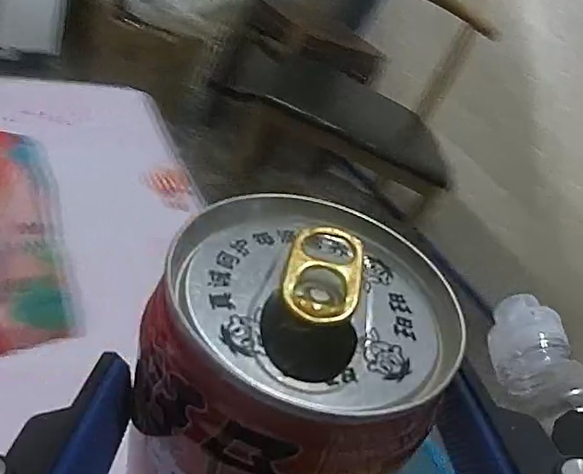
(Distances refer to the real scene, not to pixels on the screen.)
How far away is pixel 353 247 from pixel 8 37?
155.3 centimetres

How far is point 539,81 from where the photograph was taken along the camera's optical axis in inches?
51.94

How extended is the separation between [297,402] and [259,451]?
13mm

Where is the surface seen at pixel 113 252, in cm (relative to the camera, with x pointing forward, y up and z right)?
(36.5, -1.1, -12.3)

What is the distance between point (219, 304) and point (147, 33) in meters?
1.359

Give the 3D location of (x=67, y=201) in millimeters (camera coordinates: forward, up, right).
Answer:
(381, 26, -165)

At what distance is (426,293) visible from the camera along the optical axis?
0.107m

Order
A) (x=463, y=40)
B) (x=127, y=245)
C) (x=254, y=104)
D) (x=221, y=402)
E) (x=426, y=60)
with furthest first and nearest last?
(x=426, y=60) > (x=463, y=40) > (x=254, y=104) > (x=127, y=245) > (x=221, y=402)

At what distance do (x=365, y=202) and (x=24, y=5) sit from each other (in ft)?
3.792

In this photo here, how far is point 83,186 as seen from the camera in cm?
40.0

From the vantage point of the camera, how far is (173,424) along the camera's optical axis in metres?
0.092

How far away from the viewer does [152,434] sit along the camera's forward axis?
9.8cm

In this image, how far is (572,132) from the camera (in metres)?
1.261

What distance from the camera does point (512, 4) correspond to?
1.360 meters

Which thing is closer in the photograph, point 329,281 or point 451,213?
point 329,281

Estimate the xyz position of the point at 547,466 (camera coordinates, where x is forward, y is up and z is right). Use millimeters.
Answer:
(77, -37, 42)

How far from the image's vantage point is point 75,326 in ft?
0.991

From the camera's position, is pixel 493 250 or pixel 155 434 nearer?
pixel 155 434

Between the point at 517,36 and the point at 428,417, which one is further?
the point at 517,36

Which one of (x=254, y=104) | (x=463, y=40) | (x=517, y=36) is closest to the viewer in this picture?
(x=254, y=104)

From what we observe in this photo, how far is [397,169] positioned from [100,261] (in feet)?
2.254

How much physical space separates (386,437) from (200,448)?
0.032 m

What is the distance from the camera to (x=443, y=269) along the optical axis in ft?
5.050
